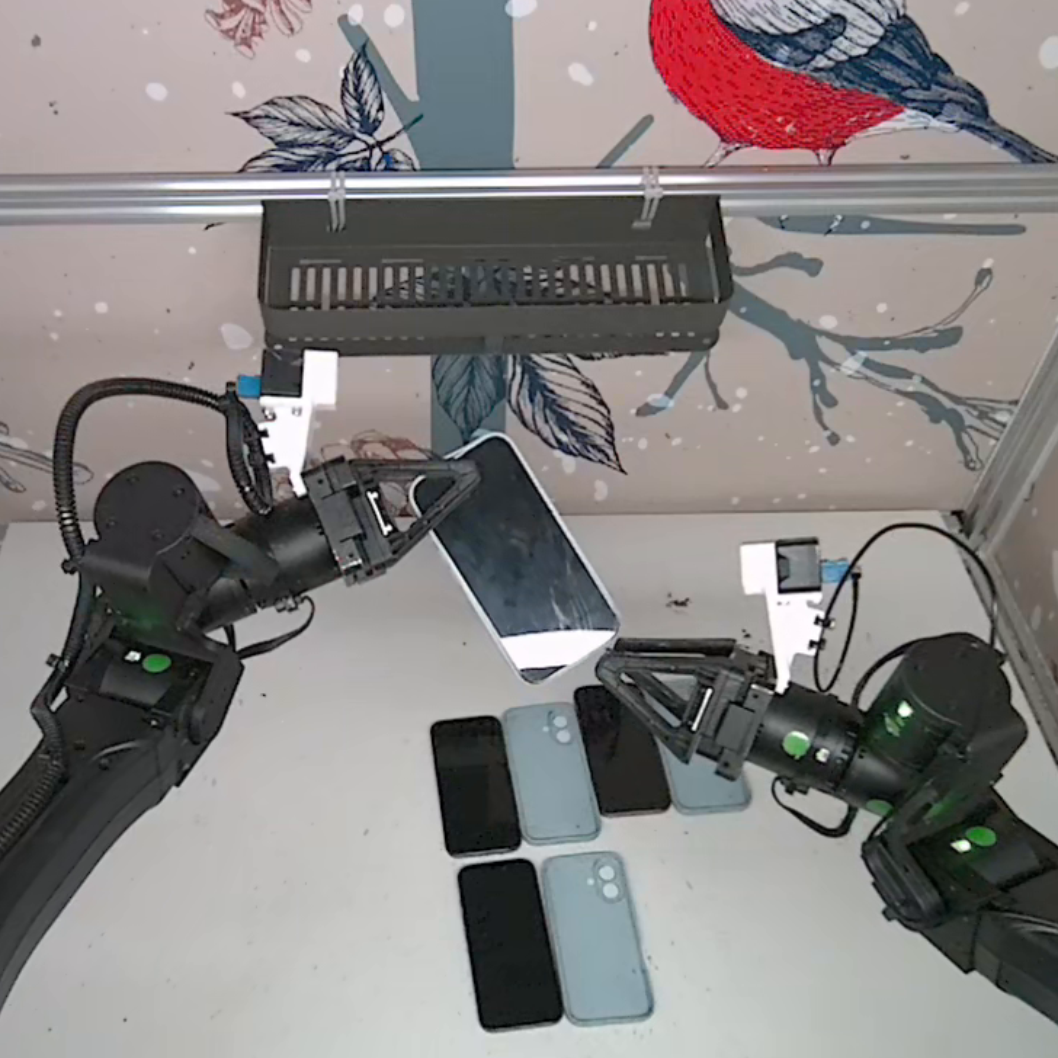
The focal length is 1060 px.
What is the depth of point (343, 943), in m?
0.914
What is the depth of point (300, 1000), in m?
0.910
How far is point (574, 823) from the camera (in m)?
0.991
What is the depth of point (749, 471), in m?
1.250
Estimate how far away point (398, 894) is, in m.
0.949
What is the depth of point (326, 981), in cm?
89.5
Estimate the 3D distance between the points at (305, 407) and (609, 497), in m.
0.701
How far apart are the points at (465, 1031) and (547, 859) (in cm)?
17.1
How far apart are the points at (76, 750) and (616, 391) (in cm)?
80.7
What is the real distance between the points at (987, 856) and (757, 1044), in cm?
36.1
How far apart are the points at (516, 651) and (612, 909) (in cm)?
38.2
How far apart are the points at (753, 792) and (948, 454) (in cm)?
51.3
